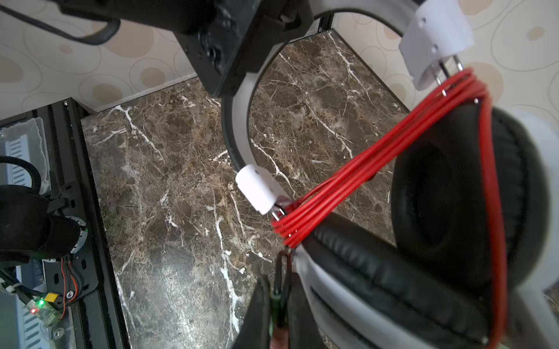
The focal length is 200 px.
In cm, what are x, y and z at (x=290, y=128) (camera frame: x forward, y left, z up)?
(46.1, -2.7, 9.5)

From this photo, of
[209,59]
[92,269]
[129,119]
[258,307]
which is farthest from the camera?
[129,119]

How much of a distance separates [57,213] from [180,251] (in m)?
0.224

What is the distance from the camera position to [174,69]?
525mm

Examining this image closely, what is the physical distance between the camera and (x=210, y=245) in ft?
1.169

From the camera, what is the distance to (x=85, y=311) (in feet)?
1.014

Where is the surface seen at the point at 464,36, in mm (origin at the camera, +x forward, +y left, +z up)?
(108, -102, 70)

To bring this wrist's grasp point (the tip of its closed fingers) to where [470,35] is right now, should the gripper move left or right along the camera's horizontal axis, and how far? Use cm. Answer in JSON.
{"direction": "right", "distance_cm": 10.7}

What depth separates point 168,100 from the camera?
470 mm

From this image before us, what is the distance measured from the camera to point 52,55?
15.17 inches

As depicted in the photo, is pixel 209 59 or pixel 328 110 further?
pixel 328 110

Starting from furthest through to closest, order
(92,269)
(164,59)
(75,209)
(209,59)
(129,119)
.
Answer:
(164,59)
(129,119)
(75,209)
(92,269)
(209,59)

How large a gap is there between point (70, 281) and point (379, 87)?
74.1cm

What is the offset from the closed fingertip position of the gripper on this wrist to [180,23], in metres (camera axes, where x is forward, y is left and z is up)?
(-0.006, 0.043, 0.113)

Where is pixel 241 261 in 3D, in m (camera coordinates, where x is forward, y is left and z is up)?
(0.349, 0.067, -0.150)

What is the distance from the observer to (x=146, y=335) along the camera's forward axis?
30.3 cm

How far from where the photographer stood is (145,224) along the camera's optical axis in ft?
1.193

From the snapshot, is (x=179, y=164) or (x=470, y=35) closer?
(x=470, y=35)

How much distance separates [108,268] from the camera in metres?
0.333

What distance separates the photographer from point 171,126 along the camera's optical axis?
1.459 ft

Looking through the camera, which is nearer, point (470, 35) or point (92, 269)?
point (470, 35)

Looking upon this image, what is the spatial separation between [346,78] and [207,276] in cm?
54.3

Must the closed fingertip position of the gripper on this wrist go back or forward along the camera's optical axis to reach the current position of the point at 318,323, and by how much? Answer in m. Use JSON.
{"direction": "forward", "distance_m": 0.024}

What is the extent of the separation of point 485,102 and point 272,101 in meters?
0.423

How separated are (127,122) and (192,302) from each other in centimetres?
38.3

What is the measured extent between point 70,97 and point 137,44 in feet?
0.650

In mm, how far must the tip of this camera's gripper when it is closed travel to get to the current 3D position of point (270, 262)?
277
